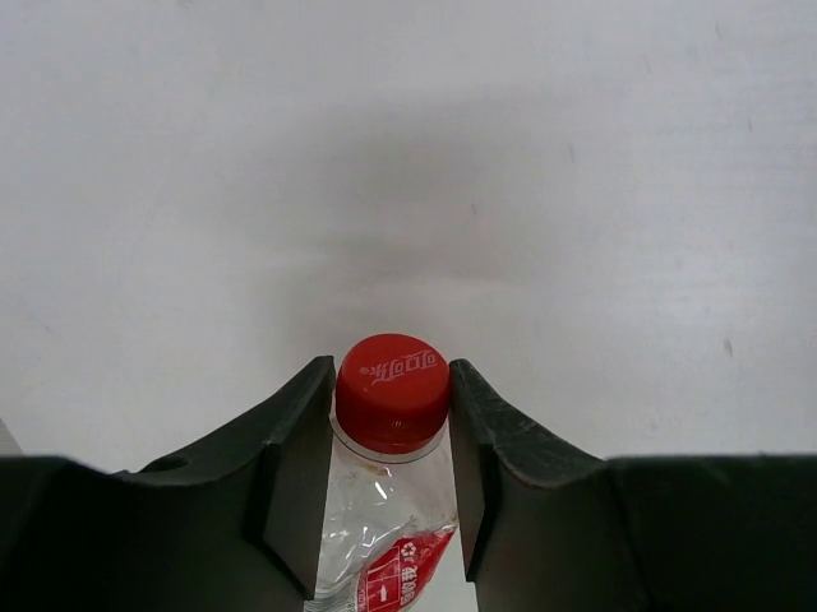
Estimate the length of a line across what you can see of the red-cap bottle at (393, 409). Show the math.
Real size ≈ 3.3 cm
Edge pixels: (393, 334), (393, 454)
Apparent size = 454 − 334 = 120 px
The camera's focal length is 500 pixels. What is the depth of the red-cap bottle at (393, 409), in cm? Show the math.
Distance from the camera = focal length × real size / apparent size = 500 × 3.3 / 120 = 13.8 cm
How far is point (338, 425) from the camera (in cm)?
13.3
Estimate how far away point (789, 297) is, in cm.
14.4
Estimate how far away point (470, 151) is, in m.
0.15
